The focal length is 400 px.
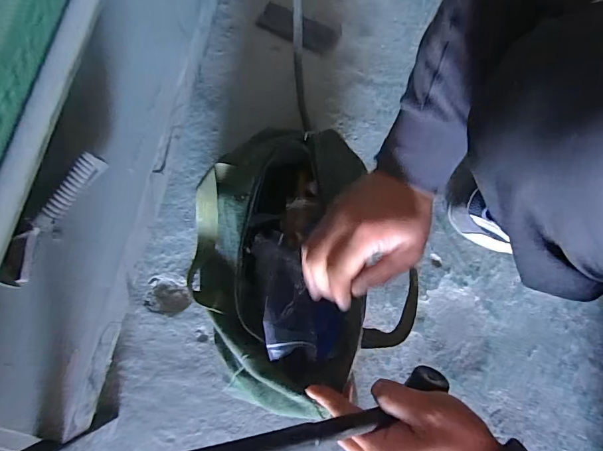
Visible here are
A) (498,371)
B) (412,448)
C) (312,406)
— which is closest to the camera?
(412,448)

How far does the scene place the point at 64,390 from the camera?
400 millimetres

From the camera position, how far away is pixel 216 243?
18.85 inches

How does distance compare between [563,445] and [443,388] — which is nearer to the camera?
[443,388]

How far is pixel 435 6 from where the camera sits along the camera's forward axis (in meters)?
0.648

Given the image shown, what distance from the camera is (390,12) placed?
0.644 meters

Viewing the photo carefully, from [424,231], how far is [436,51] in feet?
0.479

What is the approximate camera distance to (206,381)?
520 millimetres

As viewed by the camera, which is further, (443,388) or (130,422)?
(130,422)

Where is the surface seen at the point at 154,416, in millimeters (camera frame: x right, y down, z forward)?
(-190, 247, 513)

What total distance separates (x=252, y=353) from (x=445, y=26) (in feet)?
1.121

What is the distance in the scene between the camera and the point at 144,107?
0.478 metres

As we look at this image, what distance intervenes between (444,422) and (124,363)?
16.29 inches

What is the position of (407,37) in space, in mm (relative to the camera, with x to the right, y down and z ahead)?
(169, -300, 633)

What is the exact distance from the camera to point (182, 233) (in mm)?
565

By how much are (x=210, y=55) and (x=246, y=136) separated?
15.5 cm

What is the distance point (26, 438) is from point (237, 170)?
345 millimetres

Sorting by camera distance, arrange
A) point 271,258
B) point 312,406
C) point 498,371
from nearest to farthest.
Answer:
point 312,406 < point 271,258 < point 498,371

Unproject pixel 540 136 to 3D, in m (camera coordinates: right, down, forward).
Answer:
(0.116, -0.043, 0.193)

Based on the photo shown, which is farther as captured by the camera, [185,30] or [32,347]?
[185,30]

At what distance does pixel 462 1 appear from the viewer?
0.287 meters

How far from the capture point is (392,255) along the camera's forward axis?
344 millimetres

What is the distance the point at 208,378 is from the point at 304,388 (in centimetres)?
19.8
